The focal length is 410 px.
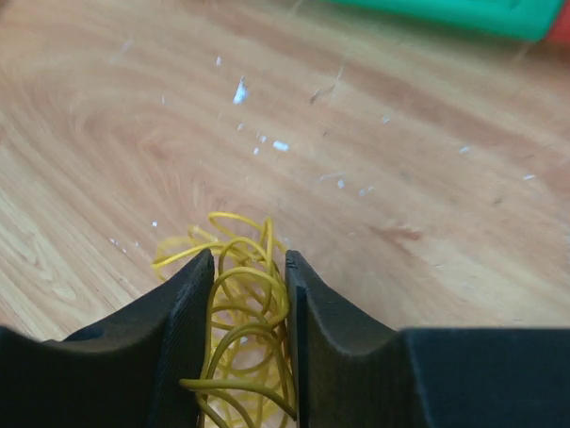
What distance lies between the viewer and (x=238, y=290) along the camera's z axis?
18.6 cm

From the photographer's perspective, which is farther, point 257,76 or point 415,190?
point 257,76

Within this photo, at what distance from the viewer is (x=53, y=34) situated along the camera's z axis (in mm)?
274

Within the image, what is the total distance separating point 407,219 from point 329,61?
0.097m

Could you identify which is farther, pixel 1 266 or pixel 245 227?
pixel 1 266

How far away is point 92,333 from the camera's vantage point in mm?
72

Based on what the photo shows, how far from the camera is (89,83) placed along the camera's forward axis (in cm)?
25.3

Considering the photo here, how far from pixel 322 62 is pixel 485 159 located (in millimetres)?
98

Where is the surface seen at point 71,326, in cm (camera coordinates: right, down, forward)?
(-11.2, 5.9, 20.7)

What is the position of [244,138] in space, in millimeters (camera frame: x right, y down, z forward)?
(-22, -41, 218)

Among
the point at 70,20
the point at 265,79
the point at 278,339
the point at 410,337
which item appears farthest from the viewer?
the point at 70,20

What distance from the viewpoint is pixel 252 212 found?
205 mm

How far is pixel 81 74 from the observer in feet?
0.844

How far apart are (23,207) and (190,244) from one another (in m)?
0.115

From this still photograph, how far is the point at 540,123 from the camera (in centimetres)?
18.9

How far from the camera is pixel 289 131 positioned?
0.702ft

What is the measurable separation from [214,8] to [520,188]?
20.0 centimetres

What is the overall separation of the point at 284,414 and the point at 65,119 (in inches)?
8.46

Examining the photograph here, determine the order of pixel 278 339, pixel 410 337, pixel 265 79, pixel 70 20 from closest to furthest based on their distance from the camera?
pixel 410 337
pixel 278 339
pixel 265 79
pixel 70 20

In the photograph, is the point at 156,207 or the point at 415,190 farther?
the point at 156,207

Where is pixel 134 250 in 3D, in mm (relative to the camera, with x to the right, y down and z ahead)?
(-80, 19, 212)

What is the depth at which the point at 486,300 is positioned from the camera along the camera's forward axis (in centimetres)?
17.2

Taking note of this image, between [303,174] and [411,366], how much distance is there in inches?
6.92
